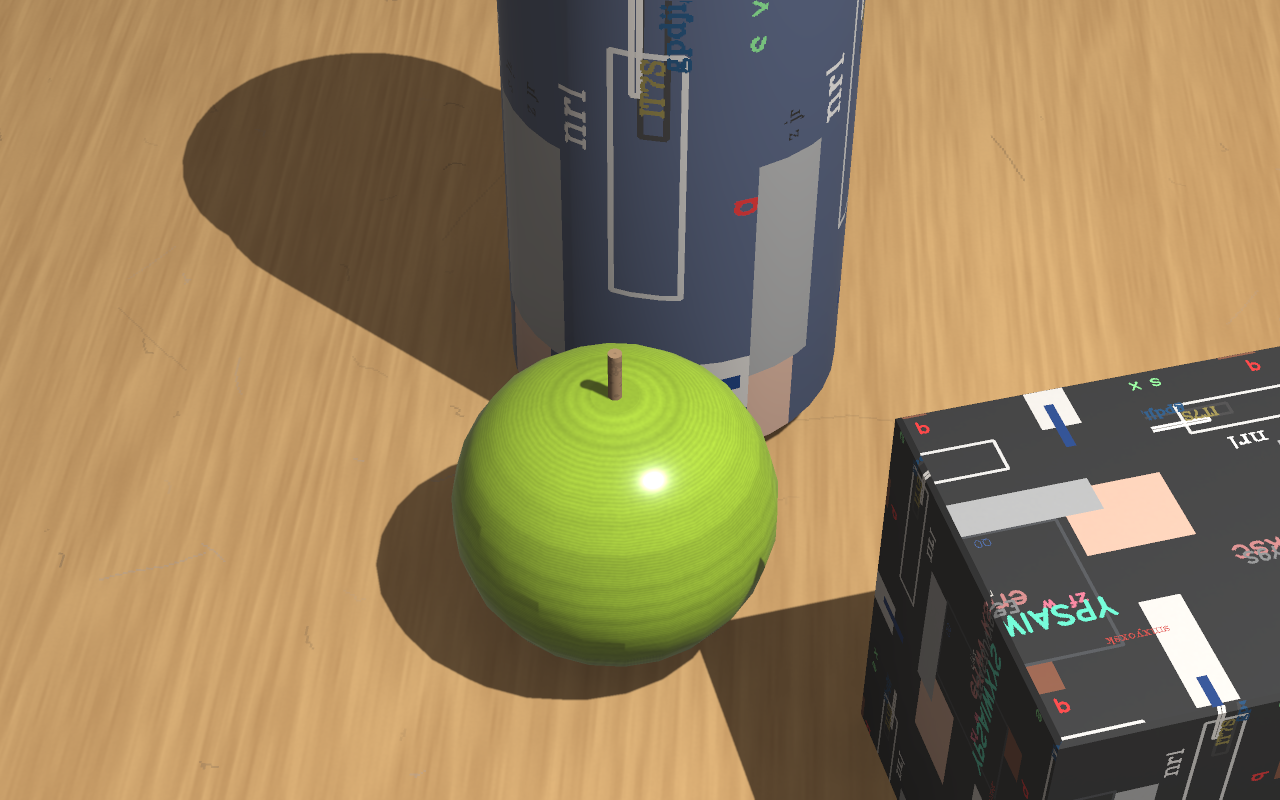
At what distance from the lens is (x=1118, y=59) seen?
566 millimetres

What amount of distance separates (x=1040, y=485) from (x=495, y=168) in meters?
0.21

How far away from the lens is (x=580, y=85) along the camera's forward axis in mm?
401

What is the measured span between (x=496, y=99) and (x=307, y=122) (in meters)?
0.05

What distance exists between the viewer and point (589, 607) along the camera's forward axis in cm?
39.4

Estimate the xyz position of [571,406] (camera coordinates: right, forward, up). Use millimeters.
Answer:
(-12, 398, -1)

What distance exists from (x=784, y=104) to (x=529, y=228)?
6.1cm

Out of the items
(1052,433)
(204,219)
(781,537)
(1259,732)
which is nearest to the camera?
(1259,732)

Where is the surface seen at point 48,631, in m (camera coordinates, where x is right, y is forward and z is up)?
(-0.112, 0.432, -0.044)

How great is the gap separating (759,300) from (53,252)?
0.17m

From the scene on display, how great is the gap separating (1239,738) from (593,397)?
0.420ft

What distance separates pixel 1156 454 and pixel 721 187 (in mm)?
97

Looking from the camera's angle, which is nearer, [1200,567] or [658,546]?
[1200,567]

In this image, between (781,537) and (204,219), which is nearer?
(781,537)

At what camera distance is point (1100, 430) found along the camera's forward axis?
0.36 meters

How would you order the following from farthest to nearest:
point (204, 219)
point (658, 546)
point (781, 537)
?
point (204, 219), point (781, 537), point (658, 546)

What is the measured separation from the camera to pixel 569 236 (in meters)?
0.43

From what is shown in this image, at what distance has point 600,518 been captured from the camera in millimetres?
389

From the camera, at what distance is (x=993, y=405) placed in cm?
36.6

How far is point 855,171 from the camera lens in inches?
20.99

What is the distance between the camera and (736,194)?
1.356ft

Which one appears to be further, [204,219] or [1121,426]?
[204,219]

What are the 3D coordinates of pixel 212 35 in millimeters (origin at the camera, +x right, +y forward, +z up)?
(-107, 571, 92)
